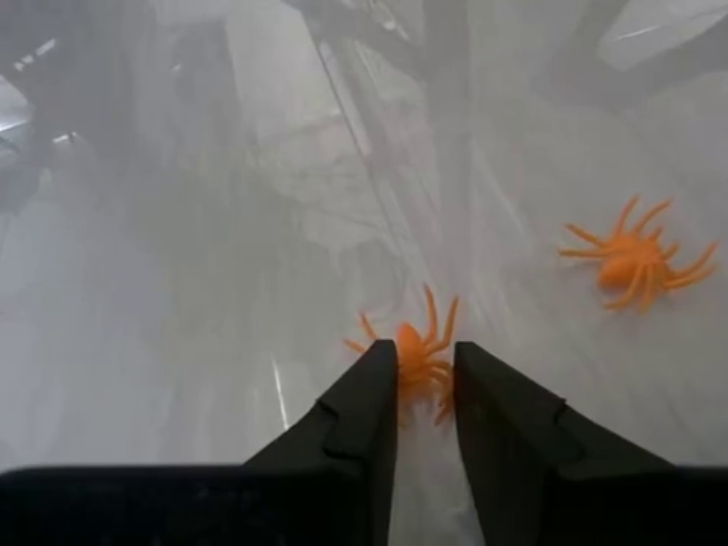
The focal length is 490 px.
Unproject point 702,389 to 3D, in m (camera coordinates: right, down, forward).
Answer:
(0.071, 0.024, 0.099)

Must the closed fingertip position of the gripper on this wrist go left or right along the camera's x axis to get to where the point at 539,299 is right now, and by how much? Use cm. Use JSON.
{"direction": "right", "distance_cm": 2.8}

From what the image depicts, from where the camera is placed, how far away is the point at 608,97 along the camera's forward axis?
5.96 inches

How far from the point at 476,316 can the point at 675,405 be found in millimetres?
45

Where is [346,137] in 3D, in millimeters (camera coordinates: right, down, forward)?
(-6, -44, 161)

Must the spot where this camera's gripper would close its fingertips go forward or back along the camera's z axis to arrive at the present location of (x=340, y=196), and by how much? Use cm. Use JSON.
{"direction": "forward", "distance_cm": 3.7}

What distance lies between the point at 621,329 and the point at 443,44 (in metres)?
0.124

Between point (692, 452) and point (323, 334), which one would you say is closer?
point (692, 452)

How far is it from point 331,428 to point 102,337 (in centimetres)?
9.2

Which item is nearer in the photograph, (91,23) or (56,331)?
(56,331)

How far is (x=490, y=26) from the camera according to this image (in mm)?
183

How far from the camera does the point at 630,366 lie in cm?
10.4

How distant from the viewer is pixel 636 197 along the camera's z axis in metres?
0.128

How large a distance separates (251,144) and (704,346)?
0.464ft

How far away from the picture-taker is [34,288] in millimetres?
146

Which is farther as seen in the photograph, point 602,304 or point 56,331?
point 56,331

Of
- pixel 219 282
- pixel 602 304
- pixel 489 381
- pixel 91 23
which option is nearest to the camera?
pixel 489 381

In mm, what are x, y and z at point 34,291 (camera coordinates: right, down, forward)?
(-96, 6, 146)

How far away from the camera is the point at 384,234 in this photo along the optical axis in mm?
136

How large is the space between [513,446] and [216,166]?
0.132 meters

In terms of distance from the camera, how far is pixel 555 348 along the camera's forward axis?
109 millimetres

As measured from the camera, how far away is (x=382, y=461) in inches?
2.65

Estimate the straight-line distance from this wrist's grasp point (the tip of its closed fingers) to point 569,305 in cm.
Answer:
3.7

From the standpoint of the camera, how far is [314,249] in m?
0.137

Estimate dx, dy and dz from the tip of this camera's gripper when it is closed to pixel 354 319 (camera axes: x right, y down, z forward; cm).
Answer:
(-1.7, -0.9, 1.3)

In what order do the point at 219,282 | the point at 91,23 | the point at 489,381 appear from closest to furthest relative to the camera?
the point at 489,381, the point at 219,282, the point at 91,23

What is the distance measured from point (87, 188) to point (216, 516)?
162mm
